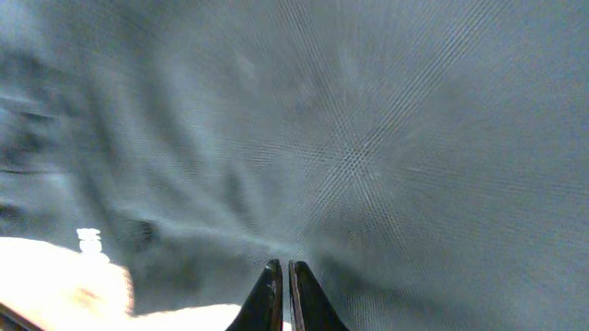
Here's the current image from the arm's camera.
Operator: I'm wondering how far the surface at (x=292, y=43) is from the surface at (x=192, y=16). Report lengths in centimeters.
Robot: Around 4.1 centimeters.
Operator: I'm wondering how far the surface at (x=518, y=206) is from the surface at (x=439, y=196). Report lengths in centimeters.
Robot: Around 2.2 centimeters.
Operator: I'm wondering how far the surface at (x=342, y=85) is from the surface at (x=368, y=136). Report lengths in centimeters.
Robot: Around 1.9 centimeters.
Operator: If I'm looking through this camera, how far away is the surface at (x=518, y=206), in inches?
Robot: Around 3.5 inches.
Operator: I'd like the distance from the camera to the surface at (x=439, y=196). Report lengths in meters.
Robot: Around 0.098 meters.
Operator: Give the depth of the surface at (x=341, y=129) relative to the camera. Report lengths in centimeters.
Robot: Around 10.3 centimeters.
